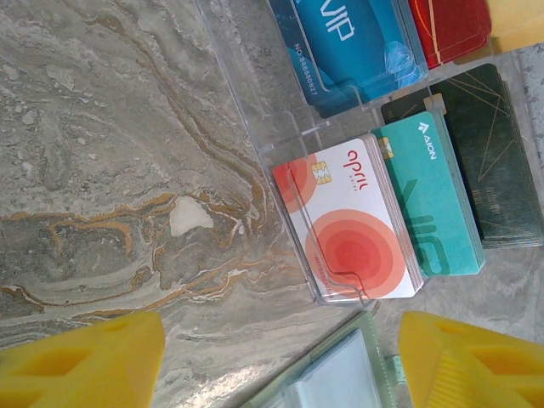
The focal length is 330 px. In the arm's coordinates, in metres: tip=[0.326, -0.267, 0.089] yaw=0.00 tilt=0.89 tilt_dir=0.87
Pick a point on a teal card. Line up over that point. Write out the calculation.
Teal card: pixel (416, 148)
Going straight down, the gripper lands at: (179, 306)
Gap right in the picture ≈ 0.080 m
Gap up in the picture ≈ 0.072 m
Picture right, in the arm's axes = (cos(yaw), sin(yaw)) = (cos(0.00), sin(0.00)) = (1.000, 0.000)
Picture up, in the arm's axes = (-sin(yaw), cos(yaw)) = (0.000, 1.000)
Move = gap right × picture right + gap up × picture up = 0.080 × (1.000, 0.000) + 0.072 × (0.000, 1.000) = (0.080, 0.072) m
Goal = tip + move = (0.326, -0.267) + (0.080, 0.072) = (0.406, -0.195) m
Length of the move = √(0.080² + 0.072²) = 0.108 m
Lined up before the move (within 0.02 m)? 0.108 ≥ 0.02, so no
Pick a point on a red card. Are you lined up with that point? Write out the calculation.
Red card: pixel (454, 29)
Going straight down, the gripper lands at: (179, 306)
Gap right in the picture ≈ 0.077 m
Gap up in the picture ≈ 0.119 m
Picture right, in the arm's axes = (cos(yaw), sin(yaw)) = (cos(0.00), sin(0.00)) = (1.000, 0.000)
Picture up, in the arm's axes = (-sin(yaw), cos(yaw)) = (0.000, 1.000)
Move = gap right × picture right + gap up × picture up = 0.077 × (1.000, 0.000) + 0.119 × (0.000, 1.000) = (0.077, 0.119) m
Goal = tip + move = (0.326, -0.267) + (0.077, 0.119) = (0.403, -0.148) m
Length of the move = √(0.077² + 0.119²) = 0.142 m
Lined up (within 0.02 m)? 0.142 ≥ 0.02, so no
